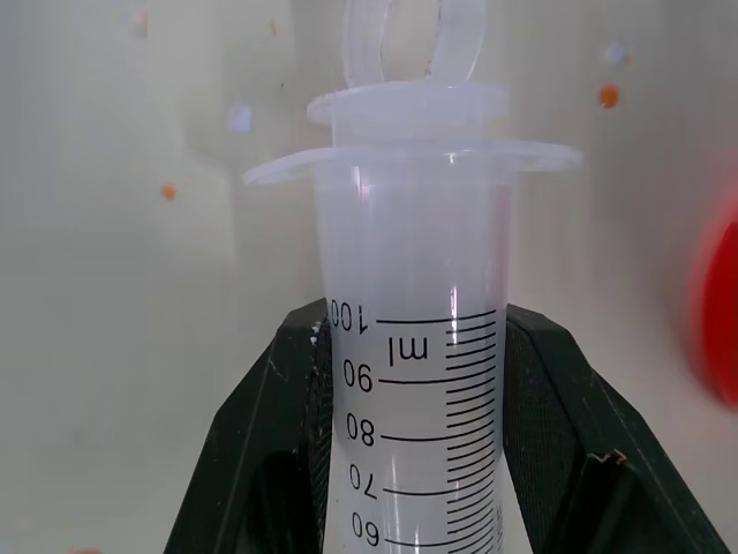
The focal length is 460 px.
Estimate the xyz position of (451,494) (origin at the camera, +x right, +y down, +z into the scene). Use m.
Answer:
(0.016, 0.040, 0.084)

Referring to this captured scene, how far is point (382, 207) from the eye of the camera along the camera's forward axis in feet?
0.254

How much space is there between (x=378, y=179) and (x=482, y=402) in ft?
0.144

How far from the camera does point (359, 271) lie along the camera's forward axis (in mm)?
81

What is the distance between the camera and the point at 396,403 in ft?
0.267

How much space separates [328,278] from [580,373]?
0.046m

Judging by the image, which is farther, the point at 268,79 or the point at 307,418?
the point at 268,79

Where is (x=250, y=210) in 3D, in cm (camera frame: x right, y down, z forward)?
(-2.9, -1.7, 11.1)

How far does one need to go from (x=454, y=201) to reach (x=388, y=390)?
0.035 metres

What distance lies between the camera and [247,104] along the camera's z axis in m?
0.107

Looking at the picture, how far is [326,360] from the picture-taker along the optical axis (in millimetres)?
84

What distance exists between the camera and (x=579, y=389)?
6.7cm

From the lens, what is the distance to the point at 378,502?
3.41 inches

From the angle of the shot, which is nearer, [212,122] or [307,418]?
[307,418]

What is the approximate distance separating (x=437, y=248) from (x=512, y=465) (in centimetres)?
4.4

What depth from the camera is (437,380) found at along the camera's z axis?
79 millimetres

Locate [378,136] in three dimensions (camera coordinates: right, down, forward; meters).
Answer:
(0.002, -0.025, 0.080)

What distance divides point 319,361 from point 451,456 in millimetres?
30

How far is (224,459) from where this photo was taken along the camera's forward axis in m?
0.062

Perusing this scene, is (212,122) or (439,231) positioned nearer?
(439,231)
